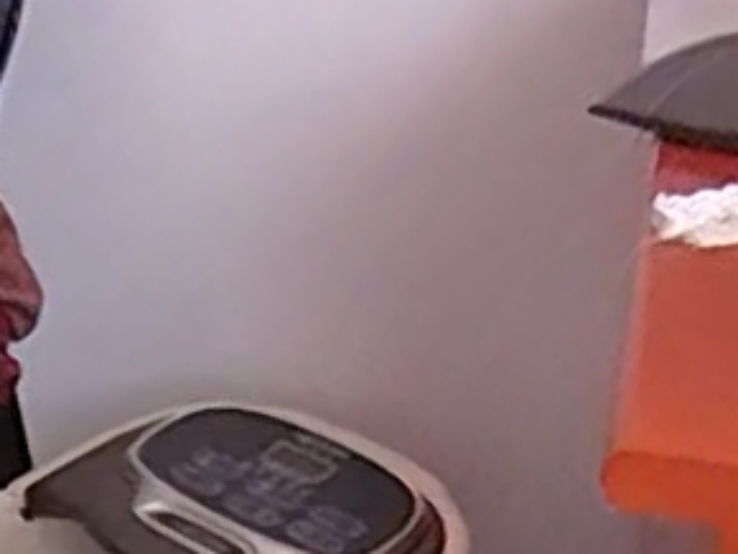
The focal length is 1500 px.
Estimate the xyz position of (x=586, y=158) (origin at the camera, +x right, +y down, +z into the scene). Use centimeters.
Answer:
(16.8, -9.1, 116.4)

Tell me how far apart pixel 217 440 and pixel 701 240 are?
613 millimetres

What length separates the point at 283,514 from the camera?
3.609 feet

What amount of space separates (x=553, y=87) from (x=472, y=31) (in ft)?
0.251

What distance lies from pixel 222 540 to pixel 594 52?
1.496 feet

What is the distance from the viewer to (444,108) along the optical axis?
1203 millimetres

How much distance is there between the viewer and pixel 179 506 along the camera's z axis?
1111mm

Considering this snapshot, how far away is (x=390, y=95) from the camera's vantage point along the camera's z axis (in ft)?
3.980

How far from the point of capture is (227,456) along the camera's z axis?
115.0cm

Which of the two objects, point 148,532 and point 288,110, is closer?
point 148,532

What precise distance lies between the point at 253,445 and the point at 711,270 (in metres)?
0.613

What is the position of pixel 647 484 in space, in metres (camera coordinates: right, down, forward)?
(0.090, 0.067, 0.480)

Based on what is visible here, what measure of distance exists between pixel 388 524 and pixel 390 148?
317mm

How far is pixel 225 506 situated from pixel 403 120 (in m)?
0.343

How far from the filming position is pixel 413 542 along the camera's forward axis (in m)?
1.099

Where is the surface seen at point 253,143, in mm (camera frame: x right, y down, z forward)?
(-97, -111, 1268)

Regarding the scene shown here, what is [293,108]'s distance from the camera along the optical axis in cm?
124.5

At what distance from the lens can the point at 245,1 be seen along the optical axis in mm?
1230

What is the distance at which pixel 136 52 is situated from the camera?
4.173 ft
